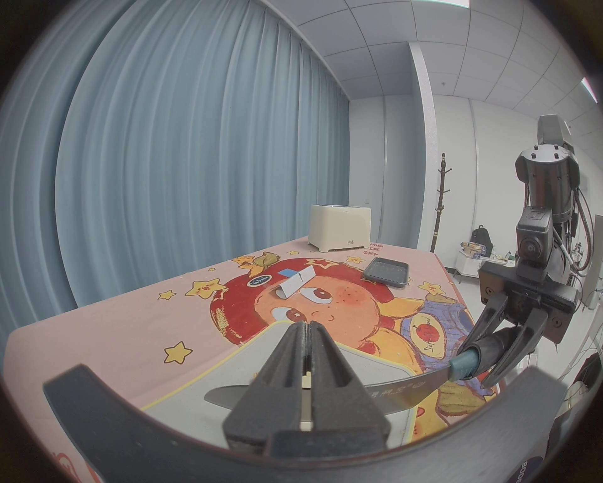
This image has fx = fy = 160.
the spot at 168,314 camera depth = 204 mm.
distance from camera to the spot at 394,198 = 2381 mm.
range to the spot at 262,276 = 371 mm.
straight-line distance the spot at 262,276 to the spot at 204,337 = 202 mm.
the spot at 394,198 ↔ the spot at 397,130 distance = 1135 mm.
the spot at 397,130 observed depth = 2086 mm.
